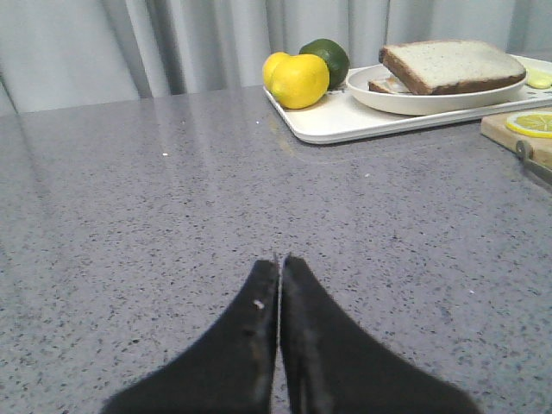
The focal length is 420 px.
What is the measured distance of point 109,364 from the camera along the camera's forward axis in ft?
0.646

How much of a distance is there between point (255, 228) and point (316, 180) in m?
0.083

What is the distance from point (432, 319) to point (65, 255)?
23.1 cm

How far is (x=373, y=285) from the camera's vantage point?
226 mm

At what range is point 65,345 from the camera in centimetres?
21.0

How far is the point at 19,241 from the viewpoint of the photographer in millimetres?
311

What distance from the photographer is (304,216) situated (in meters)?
0.297

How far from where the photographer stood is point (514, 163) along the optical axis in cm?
34.4

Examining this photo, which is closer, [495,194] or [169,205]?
[495,194]

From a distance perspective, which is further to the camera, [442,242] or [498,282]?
[442,242]

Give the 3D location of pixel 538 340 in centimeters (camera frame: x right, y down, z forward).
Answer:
(11.4, 6.6, 18.5)

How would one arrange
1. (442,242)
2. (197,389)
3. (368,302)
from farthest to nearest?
1. (442,242)
2. (368,302)
3. (197,389)

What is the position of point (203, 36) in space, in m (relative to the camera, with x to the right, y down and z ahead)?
(-0.118, -0.246, 0.691)

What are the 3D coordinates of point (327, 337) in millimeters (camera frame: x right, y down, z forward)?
(9, 27, 76)

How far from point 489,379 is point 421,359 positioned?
0.026 metres

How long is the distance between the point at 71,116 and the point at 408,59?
47.5cm

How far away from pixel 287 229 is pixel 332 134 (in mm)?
155

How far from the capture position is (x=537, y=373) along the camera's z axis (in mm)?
170

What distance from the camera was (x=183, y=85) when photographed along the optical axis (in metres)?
0.726

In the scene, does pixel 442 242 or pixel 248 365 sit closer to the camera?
pixel 248 365

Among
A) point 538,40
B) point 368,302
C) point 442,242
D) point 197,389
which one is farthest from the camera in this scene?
point 538,40

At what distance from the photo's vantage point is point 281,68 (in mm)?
525

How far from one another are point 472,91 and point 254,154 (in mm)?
236
